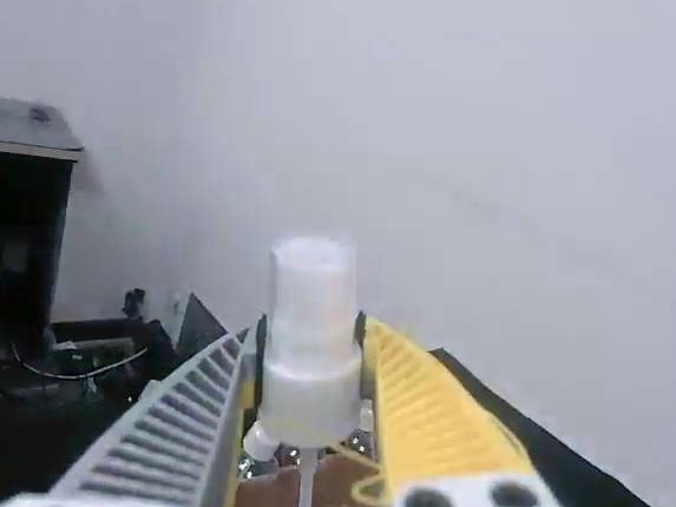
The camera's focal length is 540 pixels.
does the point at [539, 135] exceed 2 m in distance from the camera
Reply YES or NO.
NO

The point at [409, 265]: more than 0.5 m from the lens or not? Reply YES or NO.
YES

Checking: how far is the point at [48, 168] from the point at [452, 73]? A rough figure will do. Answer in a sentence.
The actual distance between the point at [48, 168] and the point at [452, 73] is close to 1.49 m.

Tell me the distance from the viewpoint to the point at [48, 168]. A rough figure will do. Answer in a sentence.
The estimated depth of the point at [48, 168] from the camera is 1.82 m.

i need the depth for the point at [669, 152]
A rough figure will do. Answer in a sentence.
Seen from the camera, the point at [669, 152] lies at a depth of 0.65 m.

